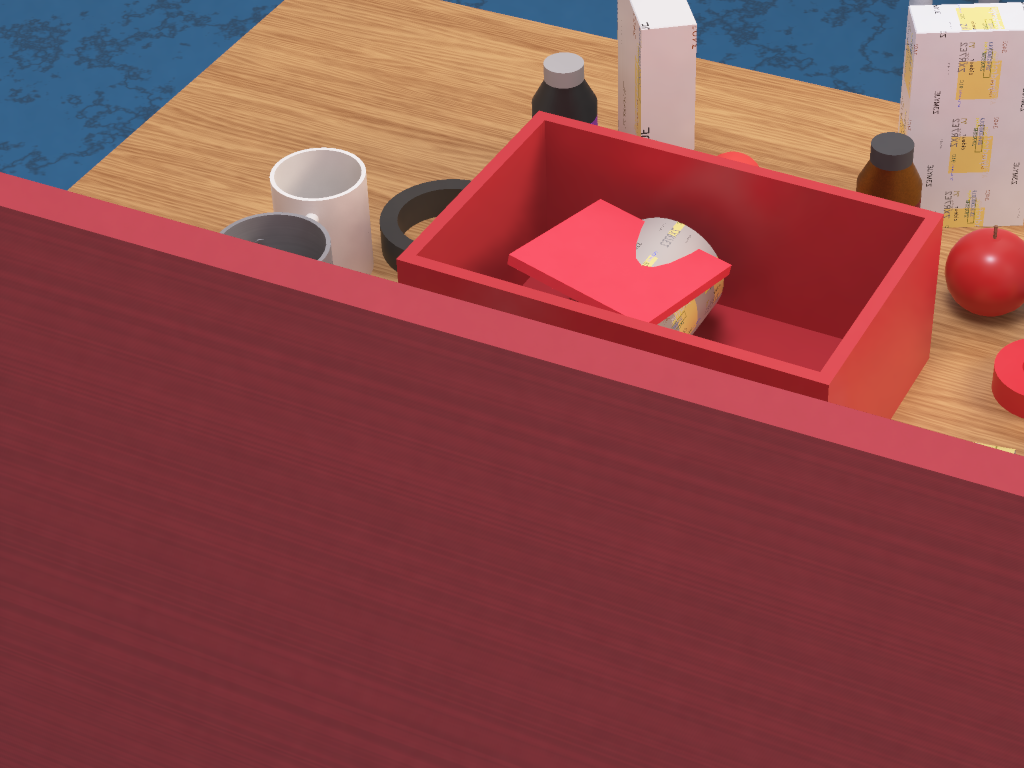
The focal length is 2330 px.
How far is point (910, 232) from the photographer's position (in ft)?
5.043

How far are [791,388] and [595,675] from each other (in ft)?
1.676

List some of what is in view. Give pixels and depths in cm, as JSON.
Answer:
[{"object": "box", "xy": [966, 110], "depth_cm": 165.9}]

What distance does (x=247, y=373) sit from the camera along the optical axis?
919mm

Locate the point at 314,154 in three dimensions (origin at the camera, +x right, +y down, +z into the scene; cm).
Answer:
(-14.3, -16.6, 168.4)

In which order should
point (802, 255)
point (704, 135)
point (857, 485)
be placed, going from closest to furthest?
point (857, 485) → point (802, 255) → point (704, 135)

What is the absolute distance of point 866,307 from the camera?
1450mm

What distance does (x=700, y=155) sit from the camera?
1.591 meters

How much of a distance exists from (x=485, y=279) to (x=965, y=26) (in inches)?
15.92

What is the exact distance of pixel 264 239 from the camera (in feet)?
5.159

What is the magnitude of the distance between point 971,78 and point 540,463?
2.847ft

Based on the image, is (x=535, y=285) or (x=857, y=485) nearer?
(x=857, y=485)

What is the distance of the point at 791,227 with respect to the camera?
158.2 cm

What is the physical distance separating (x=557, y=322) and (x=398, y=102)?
0.472 metres

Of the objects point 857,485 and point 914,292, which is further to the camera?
point 914,292

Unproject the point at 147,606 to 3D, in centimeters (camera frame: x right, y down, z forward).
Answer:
(-16.3, 10.0, 104.3)

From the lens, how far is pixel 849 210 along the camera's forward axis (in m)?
1.551

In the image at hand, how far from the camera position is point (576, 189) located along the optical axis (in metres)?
1.656
